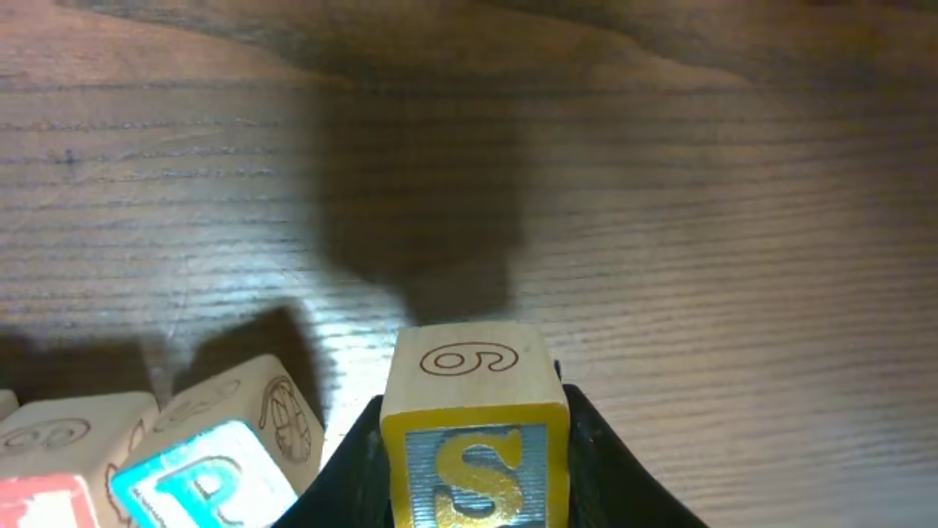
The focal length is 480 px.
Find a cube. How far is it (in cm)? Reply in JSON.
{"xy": [474, 408], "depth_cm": 7.6}
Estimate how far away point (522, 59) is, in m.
0.113
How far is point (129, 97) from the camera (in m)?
0.102
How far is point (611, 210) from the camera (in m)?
0.127
